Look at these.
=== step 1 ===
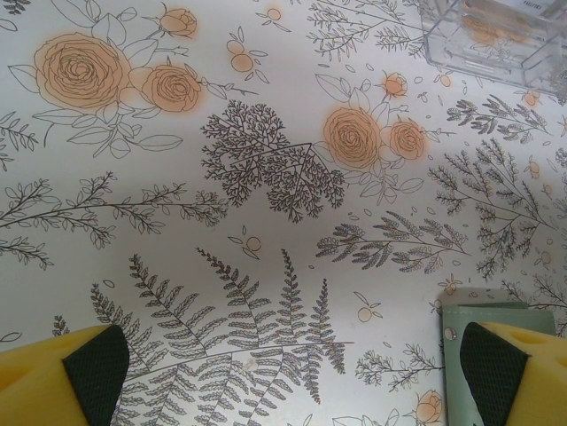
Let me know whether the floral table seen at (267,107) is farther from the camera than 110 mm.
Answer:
Yes
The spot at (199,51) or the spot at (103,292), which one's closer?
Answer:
The spot at (103,292)
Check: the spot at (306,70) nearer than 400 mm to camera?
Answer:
Yes
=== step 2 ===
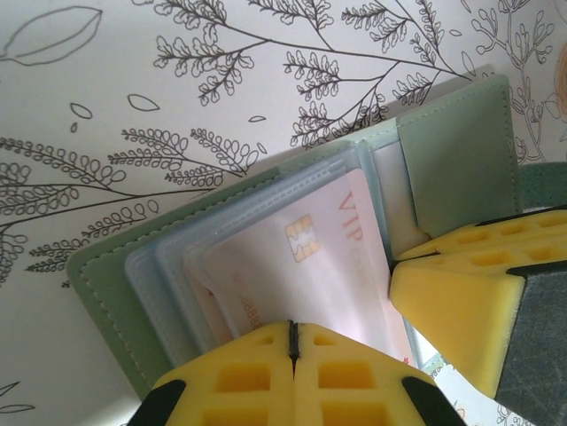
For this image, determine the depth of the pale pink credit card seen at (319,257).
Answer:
100 mm
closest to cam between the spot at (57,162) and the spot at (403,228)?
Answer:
The spot at (57,162)
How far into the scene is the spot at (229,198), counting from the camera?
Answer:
94 mm
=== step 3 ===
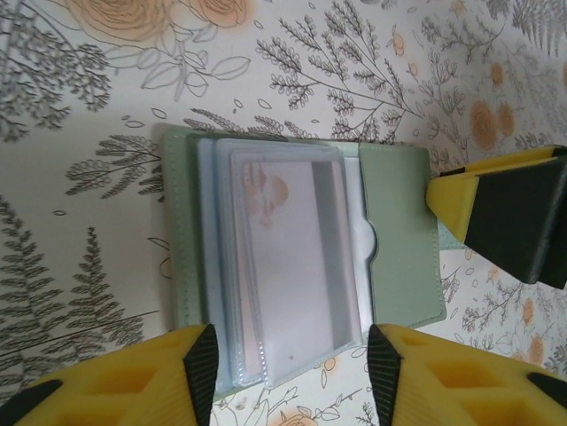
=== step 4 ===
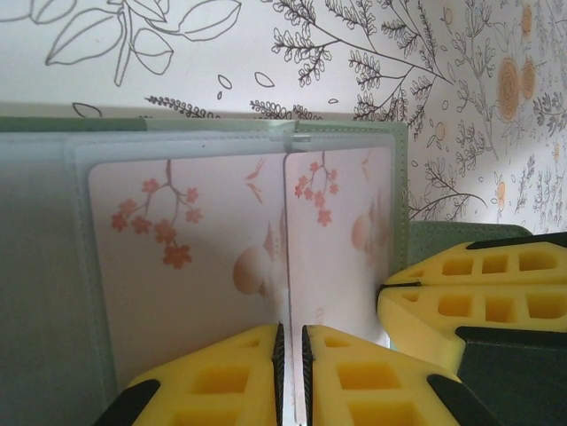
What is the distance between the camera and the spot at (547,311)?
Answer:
100 mm
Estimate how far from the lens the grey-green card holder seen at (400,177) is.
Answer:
144 mm
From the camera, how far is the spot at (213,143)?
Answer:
87 mm
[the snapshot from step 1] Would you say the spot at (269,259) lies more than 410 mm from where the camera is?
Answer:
No
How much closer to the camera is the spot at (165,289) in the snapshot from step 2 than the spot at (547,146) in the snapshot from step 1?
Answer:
191 mm
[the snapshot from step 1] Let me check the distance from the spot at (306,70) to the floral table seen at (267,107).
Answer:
38 mm
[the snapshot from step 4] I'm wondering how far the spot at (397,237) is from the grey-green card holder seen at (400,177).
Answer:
25 mm
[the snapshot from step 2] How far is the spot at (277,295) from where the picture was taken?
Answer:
95 mm
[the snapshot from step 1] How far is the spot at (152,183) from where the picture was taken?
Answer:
165 mm
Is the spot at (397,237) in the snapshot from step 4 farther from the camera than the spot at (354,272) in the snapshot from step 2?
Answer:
Yes
